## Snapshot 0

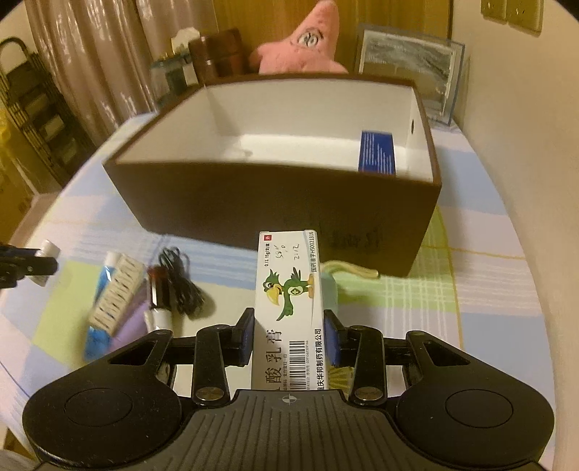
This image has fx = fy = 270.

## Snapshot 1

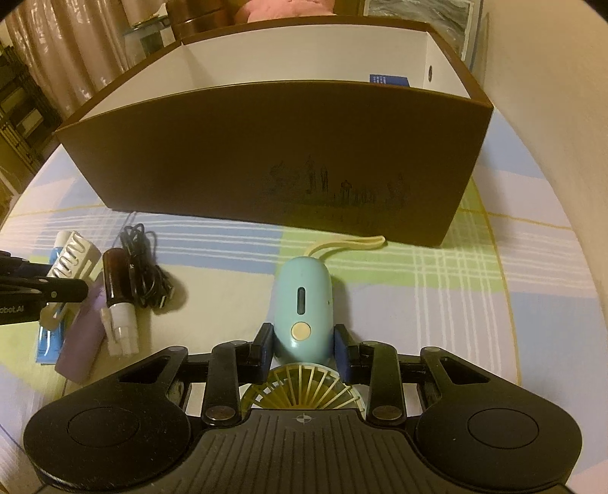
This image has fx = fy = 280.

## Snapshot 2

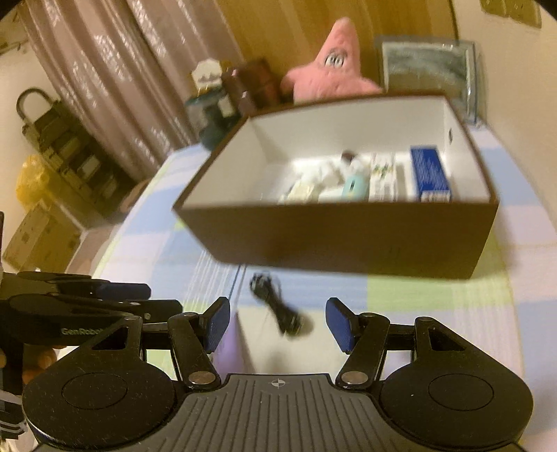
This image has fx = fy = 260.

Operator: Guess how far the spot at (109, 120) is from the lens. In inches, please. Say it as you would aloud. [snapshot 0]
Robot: Sixty inches
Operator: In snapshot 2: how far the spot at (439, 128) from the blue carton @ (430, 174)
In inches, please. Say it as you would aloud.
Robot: Six inches
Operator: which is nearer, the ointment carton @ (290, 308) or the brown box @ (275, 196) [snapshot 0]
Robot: The ointment carton
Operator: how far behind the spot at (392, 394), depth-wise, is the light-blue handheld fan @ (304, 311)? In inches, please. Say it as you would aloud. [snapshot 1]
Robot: Three inches
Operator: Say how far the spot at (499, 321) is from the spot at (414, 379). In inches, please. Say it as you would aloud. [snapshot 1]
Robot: Five inches
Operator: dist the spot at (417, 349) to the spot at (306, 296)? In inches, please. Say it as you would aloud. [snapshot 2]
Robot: Nine inches
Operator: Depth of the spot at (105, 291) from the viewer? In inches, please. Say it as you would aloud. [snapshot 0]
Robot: Nine inches
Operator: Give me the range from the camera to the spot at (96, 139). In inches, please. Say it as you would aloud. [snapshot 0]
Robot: Sixty-seven inches
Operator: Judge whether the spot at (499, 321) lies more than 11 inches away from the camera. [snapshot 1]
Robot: No
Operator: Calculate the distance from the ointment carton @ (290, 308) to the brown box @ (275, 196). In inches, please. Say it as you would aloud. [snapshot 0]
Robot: Four inches
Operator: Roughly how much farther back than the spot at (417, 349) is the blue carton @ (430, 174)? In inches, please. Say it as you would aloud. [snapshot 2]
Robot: Eight inches
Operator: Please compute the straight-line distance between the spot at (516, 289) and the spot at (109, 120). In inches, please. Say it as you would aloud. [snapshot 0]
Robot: Ninety-one inches
